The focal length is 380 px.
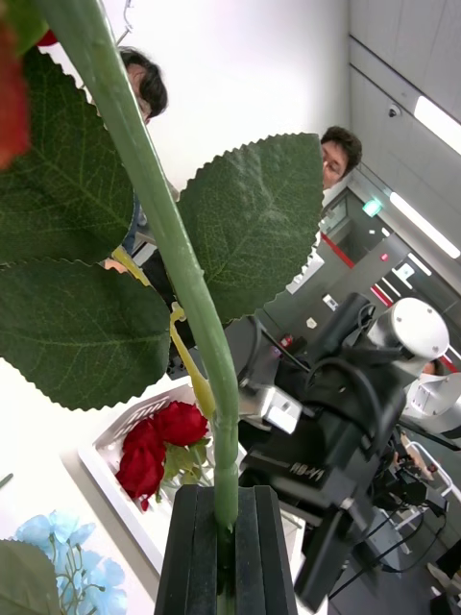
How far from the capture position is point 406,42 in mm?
2770

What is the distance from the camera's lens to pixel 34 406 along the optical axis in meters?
0.576

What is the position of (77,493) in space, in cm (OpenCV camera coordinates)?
(-21.2, 26.1, 52.4)

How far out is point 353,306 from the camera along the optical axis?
40.6cm

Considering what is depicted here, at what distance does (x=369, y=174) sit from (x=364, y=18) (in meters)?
2.293

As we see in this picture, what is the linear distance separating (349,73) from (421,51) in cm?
99.7

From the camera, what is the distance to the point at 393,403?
0.335 m

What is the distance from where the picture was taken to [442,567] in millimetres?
4156

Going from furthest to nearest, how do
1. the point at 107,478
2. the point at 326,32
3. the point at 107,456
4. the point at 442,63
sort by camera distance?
the point at 326,32, the point at 442,63, the point at 107,456, the point at 107,478

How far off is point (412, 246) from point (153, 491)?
551.3cm

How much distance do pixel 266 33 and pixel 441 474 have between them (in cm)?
446.5

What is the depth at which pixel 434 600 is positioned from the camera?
3.396m

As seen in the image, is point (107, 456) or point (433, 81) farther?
point (433, 81)

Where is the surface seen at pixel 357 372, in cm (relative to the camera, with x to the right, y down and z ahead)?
(11.6, 5.8, 33.6)

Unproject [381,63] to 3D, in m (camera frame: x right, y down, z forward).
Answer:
(1.300, -2.069, 3.158)

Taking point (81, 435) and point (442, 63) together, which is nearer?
point (81, 435)

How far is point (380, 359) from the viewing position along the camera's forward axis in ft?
1.137

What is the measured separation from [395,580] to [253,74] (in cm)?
420.6

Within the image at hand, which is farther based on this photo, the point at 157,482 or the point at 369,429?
the point at 157,482

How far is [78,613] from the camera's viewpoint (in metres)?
0.380

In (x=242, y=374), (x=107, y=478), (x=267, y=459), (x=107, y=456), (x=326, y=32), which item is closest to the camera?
(x=242, y=374)

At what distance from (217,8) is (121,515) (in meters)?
2.713

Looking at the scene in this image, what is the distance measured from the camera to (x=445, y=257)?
16.660 ft
